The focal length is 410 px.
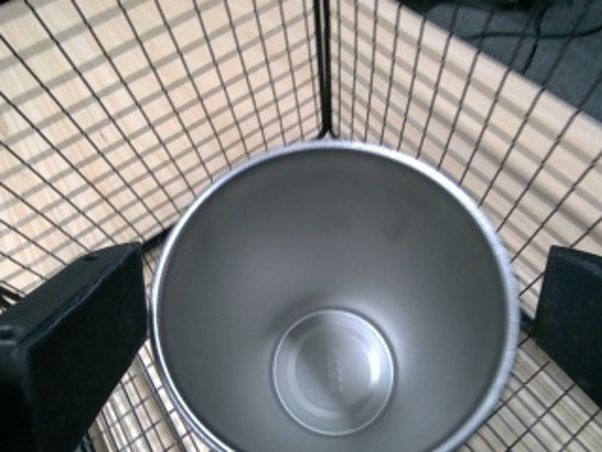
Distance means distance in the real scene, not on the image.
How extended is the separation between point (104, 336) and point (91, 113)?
28.6 cm

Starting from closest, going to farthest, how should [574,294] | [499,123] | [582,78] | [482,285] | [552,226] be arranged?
1. [574,294]
2. [482,285]
3. [552,226]
4. [499,123]
5. [582,78]

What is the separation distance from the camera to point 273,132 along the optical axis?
0.911 ft

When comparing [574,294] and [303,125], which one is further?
[303,125]

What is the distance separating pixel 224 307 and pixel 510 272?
0.077 metres

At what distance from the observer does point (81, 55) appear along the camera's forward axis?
33.8cm

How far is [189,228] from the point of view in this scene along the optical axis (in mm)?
106

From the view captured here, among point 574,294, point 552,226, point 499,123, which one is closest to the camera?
point 574,294

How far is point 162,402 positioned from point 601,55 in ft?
4.706

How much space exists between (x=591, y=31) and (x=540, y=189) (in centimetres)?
130.7

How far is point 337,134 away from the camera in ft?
0.877

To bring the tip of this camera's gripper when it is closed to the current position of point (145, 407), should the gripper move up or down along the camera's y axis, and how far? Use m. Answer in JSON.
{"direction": "down", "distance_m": 0.082}

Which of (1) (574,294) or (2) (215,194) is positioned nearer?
(1) (574,294)

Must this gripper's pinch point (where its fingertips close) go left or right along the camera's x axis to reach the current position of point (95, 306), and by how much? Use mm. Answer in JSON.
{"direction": "left", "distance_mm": 40}

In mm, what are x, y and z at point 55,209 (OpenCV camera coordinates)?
(-159, -10, 263)

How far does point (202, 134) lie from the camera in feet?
0.928

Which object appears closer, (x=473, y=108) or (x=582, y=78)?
(x=473, y=108)

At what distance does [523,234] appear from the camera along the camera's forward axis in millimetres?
224

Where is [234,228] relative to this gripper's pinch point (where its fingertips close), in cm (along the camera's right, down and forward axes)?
(-2.8, -0.6, 0.7)

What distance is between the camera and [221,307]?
0.119 m

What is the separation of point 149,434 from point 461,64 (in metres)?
0.300

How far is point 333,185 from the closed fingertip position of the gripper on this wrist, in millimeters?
21

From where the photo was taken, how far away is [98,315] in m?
0.065

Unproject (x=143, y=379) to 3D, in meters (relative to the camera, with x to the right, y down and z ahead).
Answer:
(-0.079, 0.077, 0.205)

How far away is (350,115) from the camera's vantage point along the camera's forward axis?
0.277 m

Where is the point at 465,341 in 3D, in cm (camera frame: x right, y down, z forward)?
(4.2, 2.9, 10.3)

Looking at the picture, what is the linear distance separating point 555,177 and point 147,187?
0.250 metres
